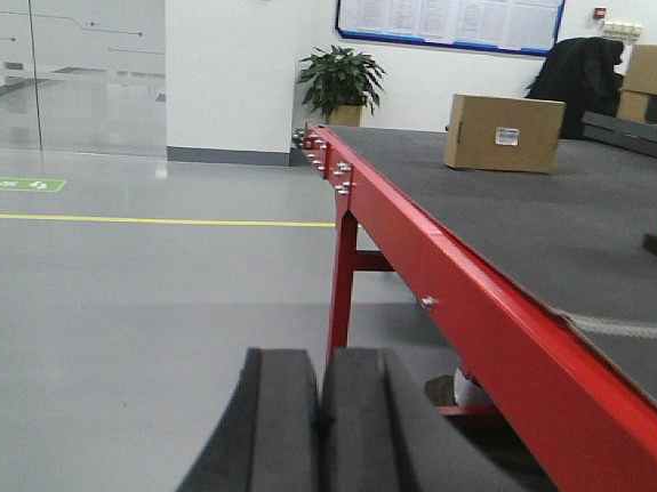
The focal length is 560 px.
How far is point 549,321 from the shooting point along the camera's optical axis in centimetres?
53.1

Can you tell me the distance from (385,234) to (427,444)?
0.858 meters

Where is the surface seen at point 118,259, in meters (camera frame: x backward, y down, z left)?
(-2.454, 0.060, 0.913)

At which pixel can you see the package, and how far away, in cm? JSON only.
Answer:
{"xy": [504, 131], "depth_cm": 102.4}

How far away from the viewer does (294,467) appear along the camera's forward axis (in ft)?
0.279

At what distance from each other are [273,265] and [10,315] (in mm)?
1046

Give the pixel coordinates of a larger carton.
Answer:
(654, 69)

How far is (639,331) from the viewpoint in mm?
522

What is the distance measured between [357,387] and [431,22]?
4.846m

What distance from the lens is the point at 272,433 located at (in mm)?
92

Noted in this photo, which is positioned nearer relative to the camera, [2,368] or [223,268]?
[2,368]

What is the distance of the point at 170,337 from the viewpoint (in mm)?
1887

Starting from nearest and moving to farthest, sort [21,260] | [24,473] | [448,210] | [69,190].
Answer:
[448,210]
[24,473]
[21,260]
[69,190]

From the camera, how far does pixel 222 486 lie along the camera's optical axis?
81 mm

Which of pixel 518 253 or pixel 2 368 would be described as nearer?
pixel 518 253

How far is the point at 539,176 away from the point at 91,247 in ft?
6.946

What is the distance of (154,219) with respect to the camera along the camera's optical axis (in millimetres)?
2990

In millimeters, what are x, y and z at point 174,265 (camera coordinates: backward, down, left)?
(-2444, 84, 668)

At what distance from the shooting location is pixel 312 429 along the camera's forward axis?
0.309ft
